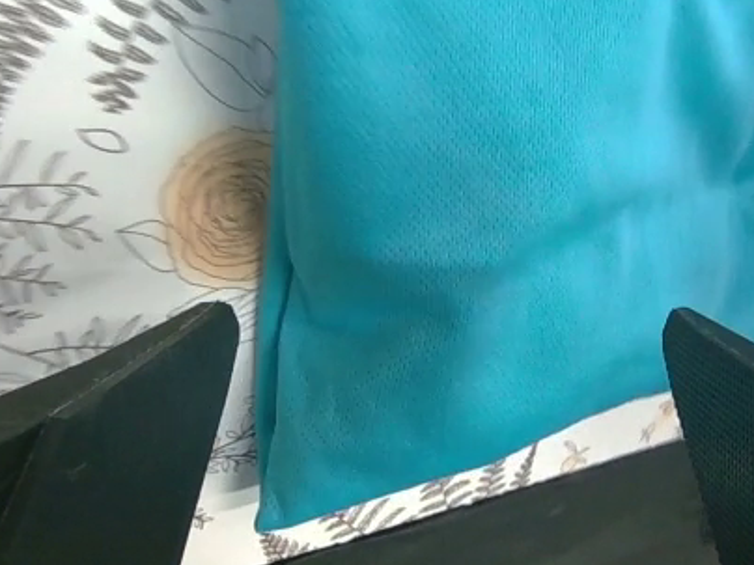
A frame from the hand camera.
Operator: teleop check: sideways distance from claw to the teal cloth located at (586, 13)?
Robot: 3 cm to the right, roughly.
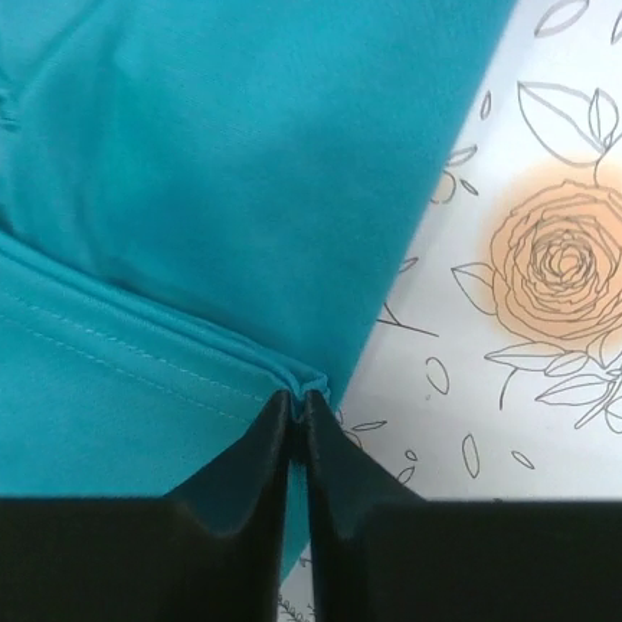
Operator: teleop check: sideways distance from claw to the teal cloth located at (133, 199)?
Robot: 4 cm to the left, roughly.
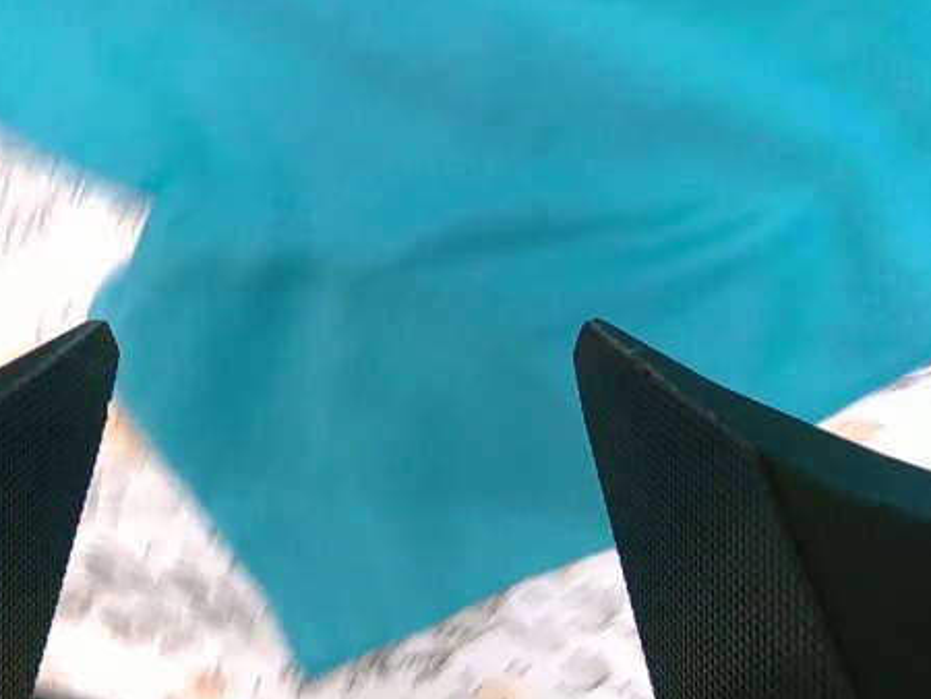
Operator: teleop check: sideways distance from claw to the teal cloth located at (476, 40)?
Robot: 3 cm to the right, roughly.
